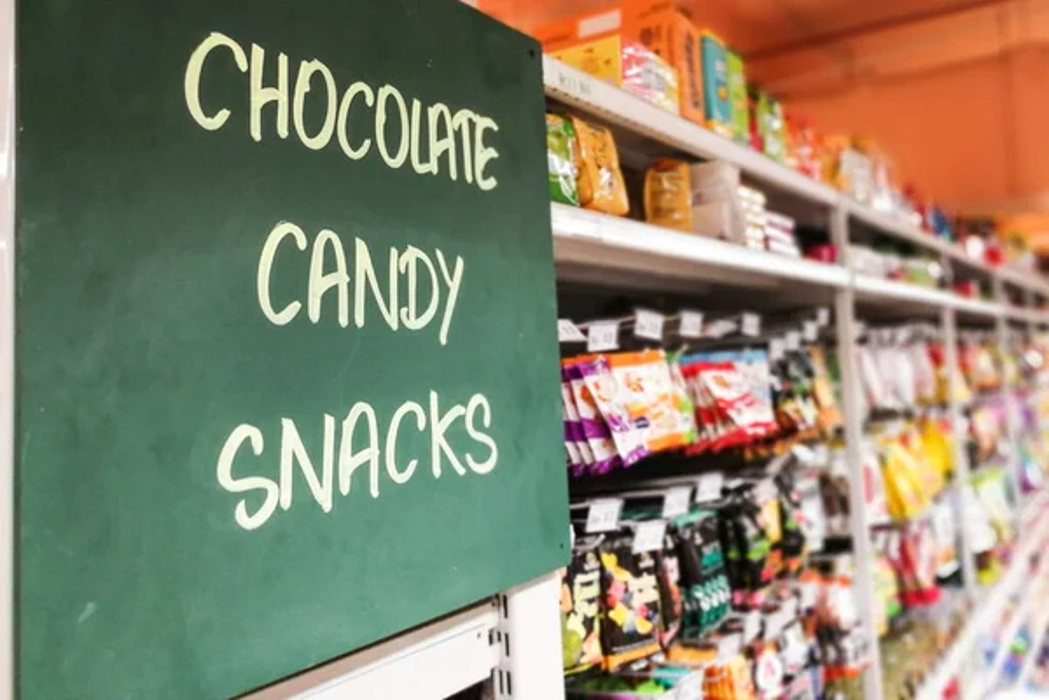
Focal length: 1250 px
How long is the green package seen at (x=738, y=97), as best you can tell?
0.18 m
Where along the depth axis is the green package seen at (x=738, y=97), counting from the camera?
2.42 m
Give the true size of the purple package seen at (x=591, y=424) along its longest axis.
0.17 m
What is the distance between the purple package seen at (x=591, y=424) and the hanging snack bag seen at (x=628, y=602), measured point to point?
0.29 m
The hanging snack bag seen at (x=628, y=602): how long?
0.20 m
